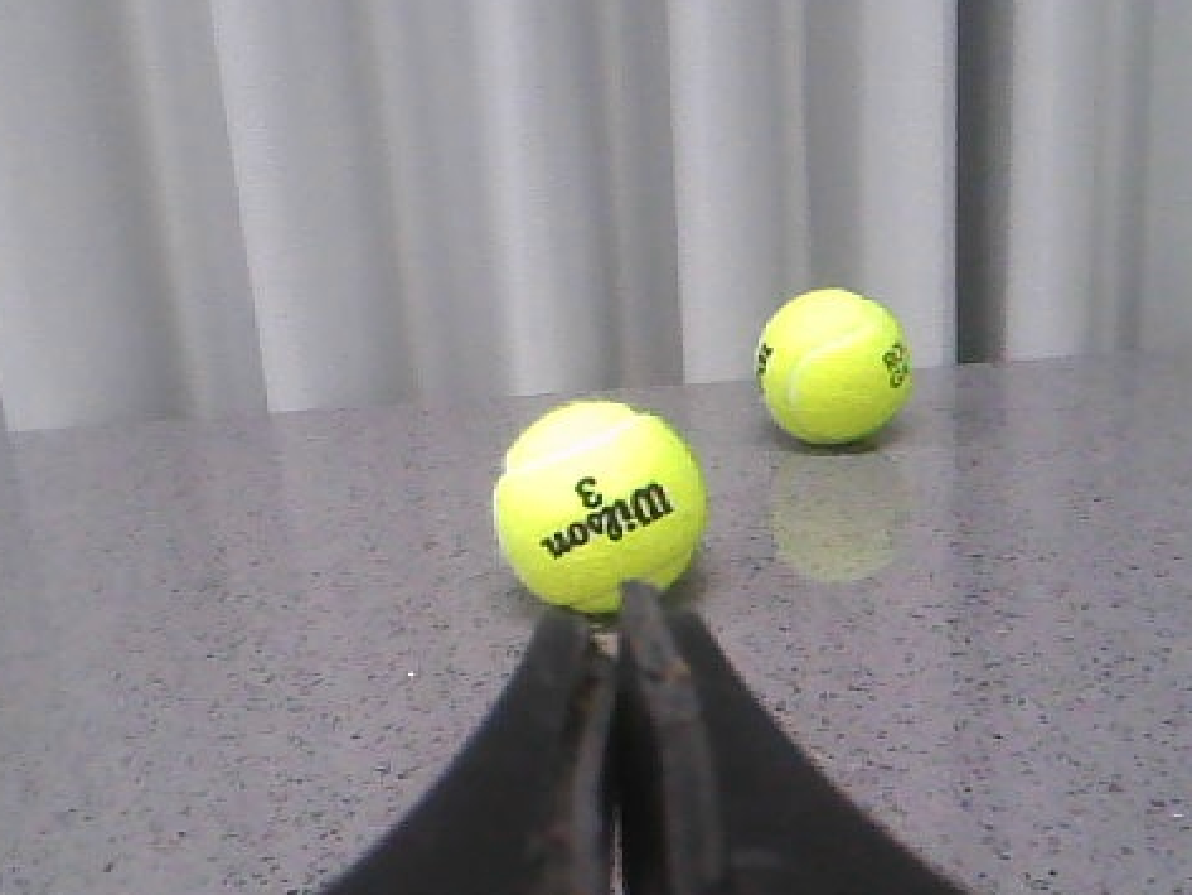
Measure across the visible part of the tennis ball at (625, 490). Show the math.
Actual size: about 6.7 cm
Edge pixels: (503, 551), (692, 457)
Size in pixels = sqrt((692 - 503)^2 + (551 - 457)^2) = 211 px
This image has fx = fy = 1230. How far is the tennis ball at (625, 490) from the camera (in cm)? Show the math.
Depth = focal length * actual size / size in pixels = 1230 * 6.7 / 211 = 39.1 cm
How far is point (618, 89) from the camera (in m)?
0.652
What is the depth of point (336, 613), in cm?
41.8
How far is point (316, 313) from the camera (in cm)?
67.1
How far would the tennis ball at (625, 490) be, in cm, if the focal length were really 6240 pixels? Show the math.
Depth = focal length * actual size / size in pixels = 6240 * 6.7 / 211 = 198.1 cm
